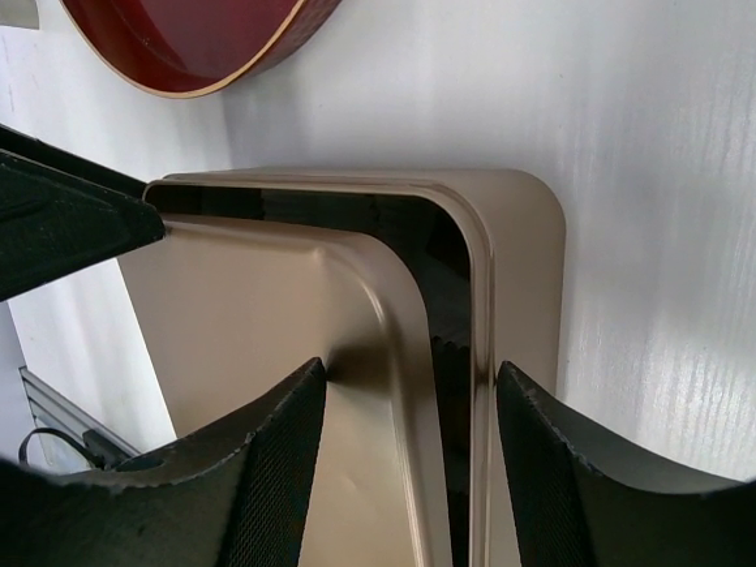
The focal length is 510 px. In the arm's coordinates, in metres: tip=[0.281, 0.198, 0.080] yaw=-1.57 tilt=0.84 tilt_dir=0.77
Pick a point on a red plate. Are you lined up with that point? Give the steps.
Red plate: at (180, 48)
Going straight down, the gripper lands at: (409, 373)
Error right in the picture ≈ -0.205 m
Error up in the picture ≈ 0.115 m
Picture right, in the arm's axes = (cos(yaw), sin(yaw)) = (cos(-1.57), sin(-1.57)) = (0.001, -1.000)
Picture up, in the arm's axes = (-sin(yaw), cos(yaw)) = (1.000, 0.001)
Move = error right × picture right + error up × picture up = -0.205 × (0.001, -1.000) + 0.115 × (1.000, 0.001) = (0.115, 0.205) m
Goal = tip + move = (0.281, 0.198) + (0.115, 0.205) = (0.396, 0.403) m
Length of the move = √(0.115² + 0.205²) = 0.235 m
Lined up (within 0.02 m)? 0.235 ≥ 0.02, so no
